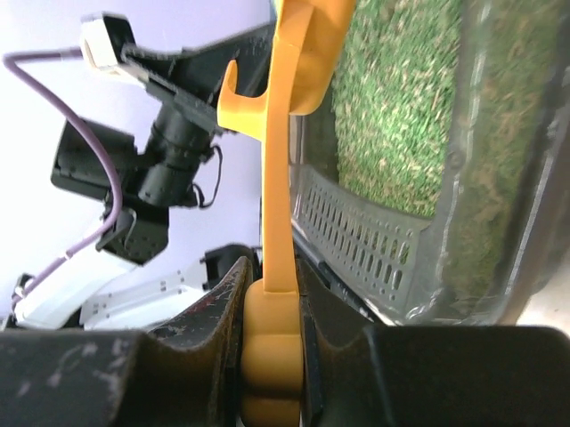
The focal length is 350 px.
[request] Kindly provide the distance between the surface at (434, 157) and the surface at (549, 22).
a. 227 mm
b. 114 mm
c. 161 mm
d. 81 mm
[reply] b
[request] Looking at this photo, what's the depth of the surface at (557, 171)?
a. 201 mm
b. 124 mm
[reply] b
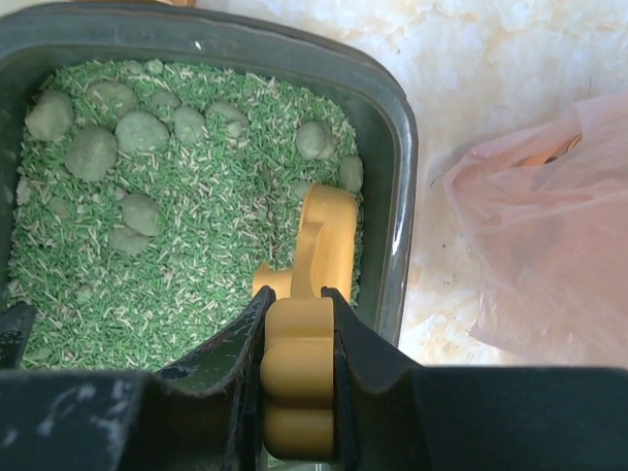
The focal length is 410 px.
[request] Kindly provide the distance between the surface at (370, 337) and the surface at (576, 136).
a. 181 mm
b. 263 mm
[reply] b
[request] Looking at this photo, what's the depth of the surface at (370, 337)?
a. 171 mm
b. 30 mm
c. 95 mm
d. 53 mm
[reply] c
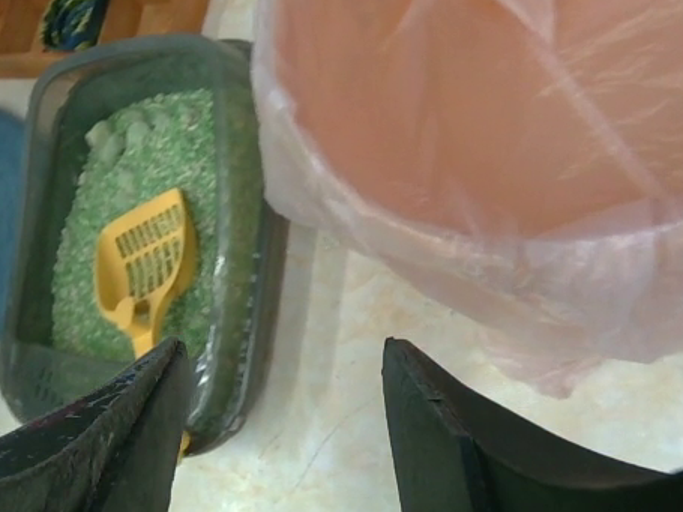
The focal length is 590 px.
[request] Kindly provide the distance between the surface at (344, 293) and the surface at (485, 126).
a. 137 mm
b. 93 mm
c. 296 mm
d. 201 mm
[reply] d
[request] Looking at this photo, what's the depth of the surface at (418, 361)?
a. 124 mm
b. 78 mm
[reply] a
